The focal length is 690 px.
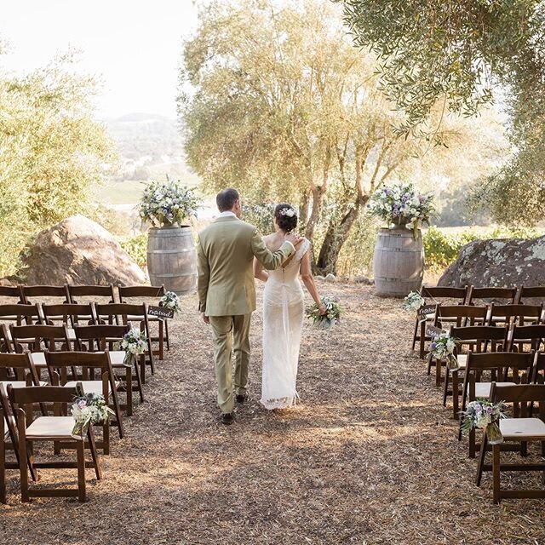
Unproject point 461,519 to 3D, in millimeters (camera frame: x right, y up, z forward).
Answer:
(1166, -1522, 4266)

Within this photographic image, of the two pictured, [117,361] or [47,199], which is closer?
[117,361]

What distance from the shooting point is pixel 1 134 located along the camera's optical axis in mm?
12508

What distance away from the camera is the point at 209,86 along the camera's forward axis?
1627cm

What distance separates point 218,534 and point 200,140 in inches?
526

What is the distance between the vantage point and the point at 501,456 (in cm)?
526

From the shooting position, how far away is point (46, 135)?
49.0 ft

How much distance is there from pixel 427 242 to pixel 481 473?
13.0 meters

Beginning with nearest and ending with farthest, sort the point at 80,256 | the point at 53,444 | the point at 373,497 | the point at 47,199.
the point at 373,497, the point at 53,444, the point at 80,256, the point at 47,199

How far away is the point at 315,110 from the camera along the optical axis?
1563cm

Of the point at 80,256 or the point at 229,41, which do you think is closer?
the point at 80,256

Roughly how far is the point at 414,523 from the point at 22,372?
3.70m

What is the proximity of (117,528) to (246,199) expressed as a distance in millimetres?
14590

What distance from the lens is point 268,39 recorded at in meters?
15.9

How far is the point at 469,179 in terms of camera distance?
667 inches

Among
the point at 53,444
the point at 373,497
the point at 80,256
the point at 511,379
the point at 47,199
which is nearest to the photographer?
the point at 373,497

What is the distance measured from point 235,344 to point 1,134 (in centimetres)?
827

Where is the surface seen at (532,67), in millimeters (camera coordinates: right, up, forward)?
(2686, 2114, 7156)

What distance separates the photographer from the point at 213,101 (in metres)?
16.5

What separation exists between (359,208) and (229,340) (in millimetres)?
12118

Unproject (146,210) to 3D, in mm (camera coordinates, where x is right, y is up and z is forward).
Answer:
(-2210, 1086, 12195)

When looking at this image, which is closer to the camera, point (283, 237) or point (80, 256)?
point (283, 237)

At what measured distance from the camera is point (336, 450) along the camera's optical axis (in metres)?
5.50
